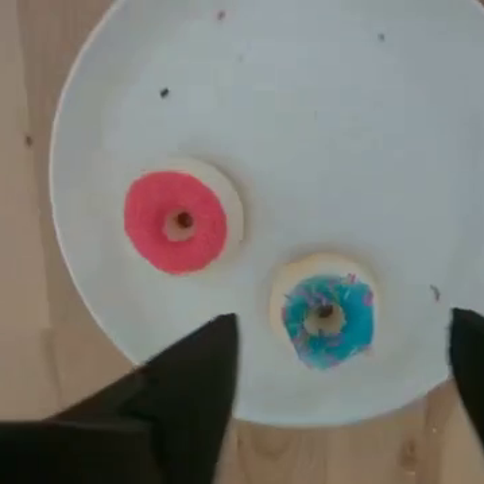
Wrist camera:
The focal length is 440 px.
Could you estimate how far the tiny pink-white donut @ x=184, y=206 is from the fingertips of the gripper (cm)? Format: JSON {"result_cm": 9.0}
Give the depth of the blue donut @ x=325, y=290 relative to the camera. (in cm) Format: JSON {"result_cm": 18.2}
